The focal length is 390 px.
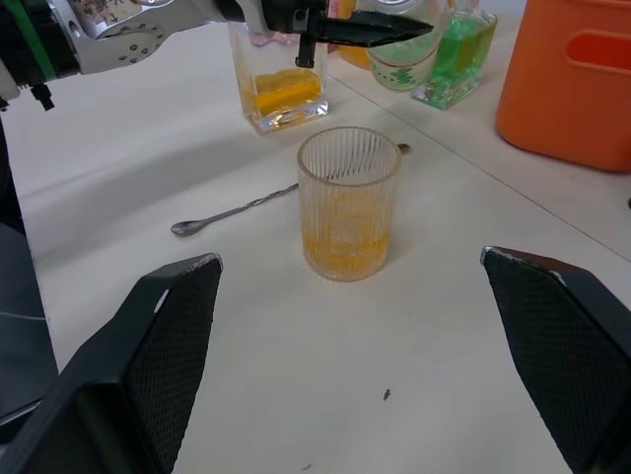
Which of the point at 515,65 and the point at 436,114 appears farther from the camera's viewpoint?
the point at 436,114

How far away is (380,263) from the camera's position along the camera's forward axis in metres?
0.307

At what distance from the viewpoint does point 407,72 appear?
1.238 feet

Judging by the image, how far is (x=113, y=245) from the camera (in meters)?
0.327

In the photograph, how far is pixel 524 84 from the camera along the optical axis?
1.203 ft

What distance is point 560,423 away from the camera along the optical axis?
7.3 centimetres

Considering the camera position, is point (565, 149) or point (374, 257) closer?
point (374, 257)

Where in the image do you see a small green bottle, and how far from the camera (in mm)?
(455, 58), 435 mm

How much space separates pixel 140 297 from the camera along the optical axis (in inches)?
2.76

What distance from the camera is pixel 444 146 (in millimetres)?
425

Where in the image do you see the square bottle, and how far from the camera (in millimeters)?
[279, 84], 422 millimeters

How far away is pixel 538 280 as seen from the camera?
0.257 ft

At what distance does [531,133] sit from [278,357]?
0.334 m

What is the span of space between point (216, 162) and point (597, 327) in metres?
0.386

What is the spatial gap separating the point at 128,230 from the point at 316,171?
0.177m

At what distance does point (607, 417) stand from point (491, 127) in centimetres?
44.6

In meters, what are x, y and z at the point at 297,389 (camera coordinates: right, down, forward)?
(-0.010, 0.096, 0.242)

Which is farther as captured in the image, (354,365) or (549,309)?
(354,365)

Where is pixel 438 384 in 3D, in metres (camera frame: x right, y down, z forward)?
(0.078, 0.093, 0.242)
